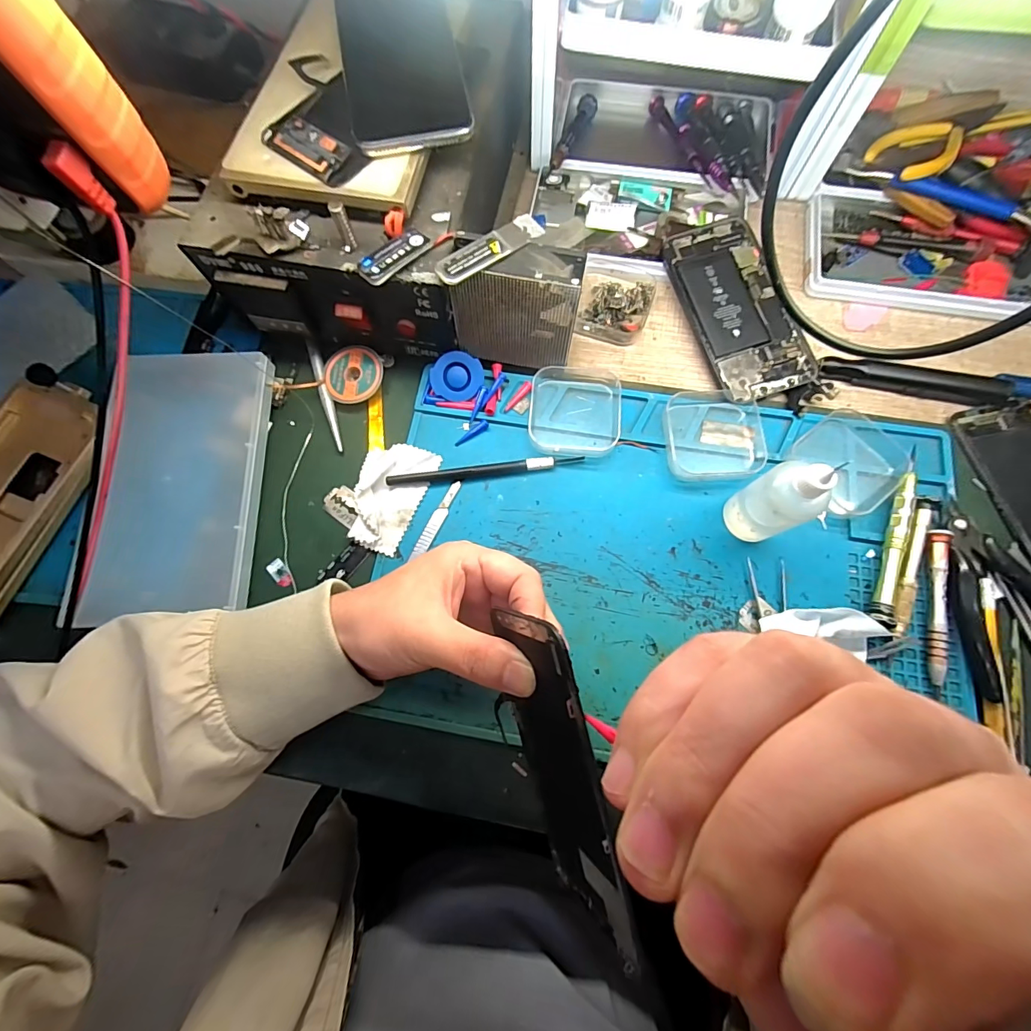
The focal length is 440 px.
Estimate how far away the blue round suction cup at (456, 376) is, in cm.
31.8
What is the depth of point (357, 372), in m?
0.32
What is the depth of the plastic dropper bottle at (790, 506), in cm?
25.8
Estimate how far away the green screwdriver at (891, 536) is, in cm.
28.3
